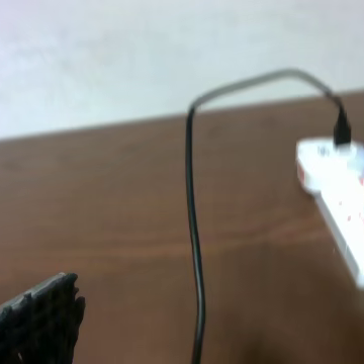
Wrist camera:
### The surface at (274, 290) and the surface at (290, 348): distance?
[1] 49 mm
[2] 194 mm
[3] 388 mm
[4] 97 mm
1

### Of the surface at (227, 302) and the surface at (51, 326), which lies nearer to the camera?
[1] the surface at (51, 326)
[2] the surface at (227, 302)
1

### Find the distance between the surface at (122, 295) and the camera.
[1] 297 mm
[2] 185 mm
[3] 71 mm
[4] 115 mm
1

